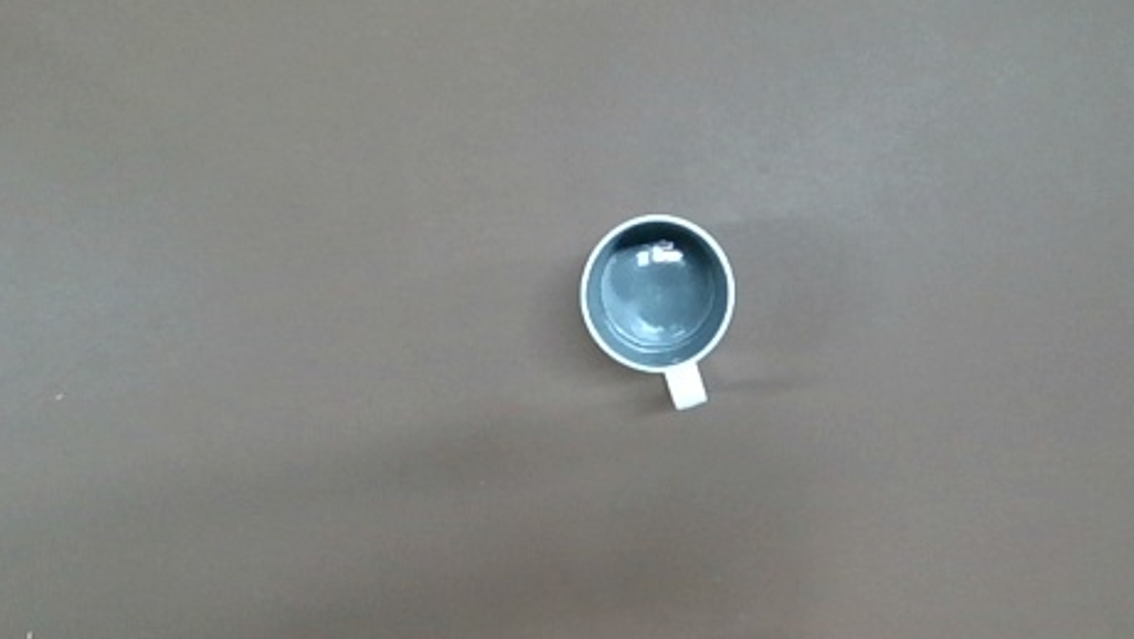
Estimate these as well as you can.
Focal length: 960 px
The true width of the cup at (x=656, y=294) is nine centimetres.
